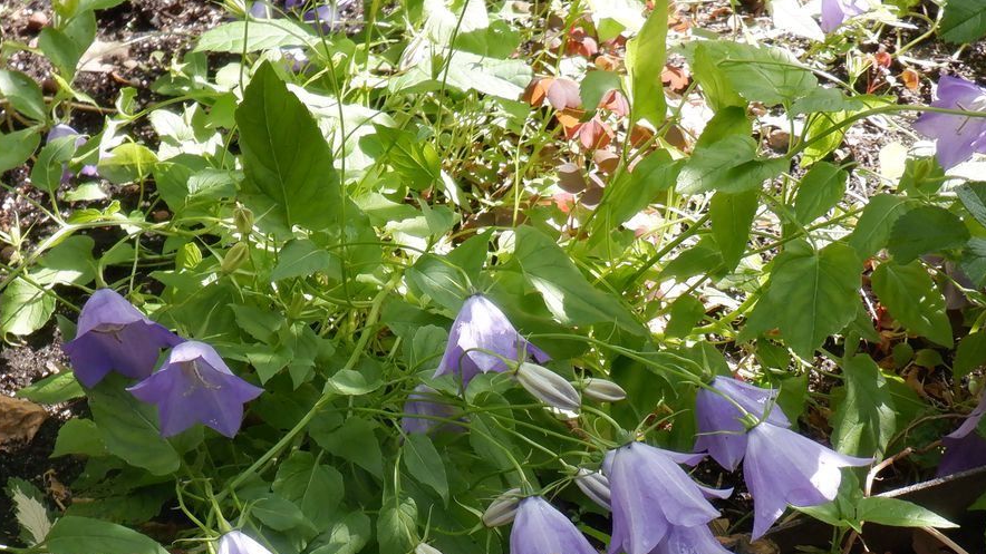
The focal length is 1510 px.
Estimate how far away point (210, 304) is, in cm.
52.2
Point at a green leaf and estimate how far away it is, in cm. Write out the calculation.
Location: (287, 155)
Opposite edges: (253, 74), (326, 233)
Apparent size = √((326 - 253)² + (233 - 74)²) = 175 px
Real size ≈ 5.6 cm
Distance from the camera = focal length × real size / apparent size = 1510 × 5.6 / 175 = 48.3 cm
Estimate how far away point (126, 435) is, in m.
0.491
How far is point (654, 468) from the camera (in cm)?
44.1
